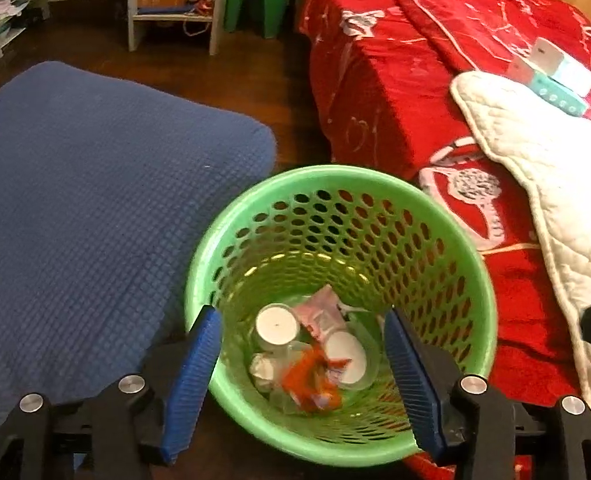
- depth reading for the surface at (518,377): 255 millimetres.
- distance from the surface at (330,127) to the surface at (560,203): 587 millimetres.
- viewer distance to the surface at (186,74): 1183 millimetres.
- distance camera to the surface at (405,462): 302 millimetres.
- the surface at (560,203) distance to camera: 290 millimetres.
